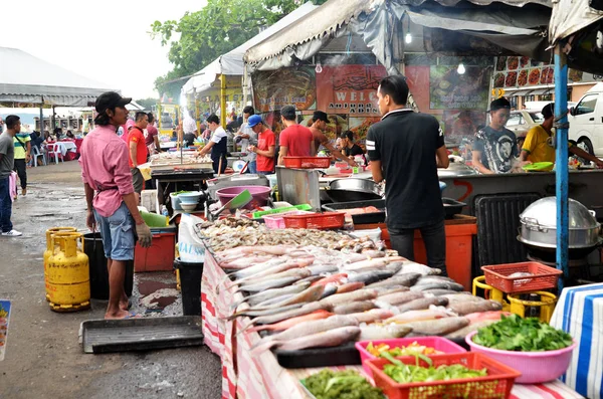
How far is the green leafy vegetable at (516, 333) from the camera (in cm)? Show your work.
Endpoints: (472, 336), (572, 342)
Real span ≈ 39.9 cm
Apparent span = sqrt((572 - 472)^2 + (342 - 336)^2) = 100 px
Focal length ≈ 580 px
Depth = focal length * real span / apparent span = 580 * 39.9 / 100 = 231.4 cm
